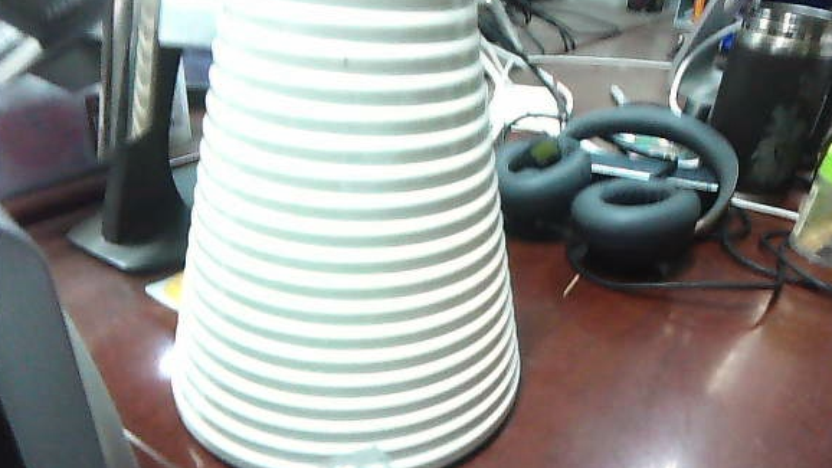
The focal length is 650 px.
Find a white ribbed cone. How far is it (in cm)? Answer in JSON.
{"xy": [351, 198], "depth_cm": 23.5}
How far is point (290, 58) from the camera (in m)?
0.220
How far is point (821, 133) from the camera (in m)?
0.567
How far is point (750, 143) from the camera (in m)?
0.549
